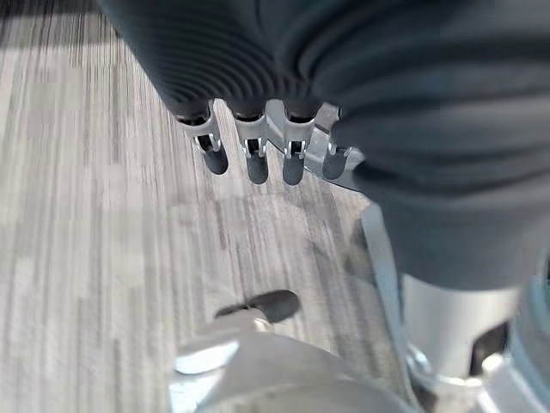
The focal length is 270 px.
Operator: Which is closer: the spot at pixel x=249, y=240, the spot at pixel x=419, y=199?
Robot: the spot at pixel x=419, y=199
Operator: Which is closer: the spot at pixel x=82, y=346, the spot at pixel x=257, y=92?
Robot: the spot at pixel x=257, y=92
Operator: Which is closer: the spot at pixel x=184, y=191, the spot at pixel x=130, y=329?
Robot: the spot at pixel x=130, y=329
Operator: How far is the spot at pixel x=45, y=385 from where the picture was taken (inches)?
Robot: 18 inches
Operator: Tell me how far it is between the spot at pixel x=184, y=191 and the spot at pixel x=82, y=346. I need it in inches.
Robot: 14 inches
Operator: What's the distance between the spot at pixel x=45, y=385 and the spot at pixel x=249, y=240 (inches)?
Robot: 17 inches
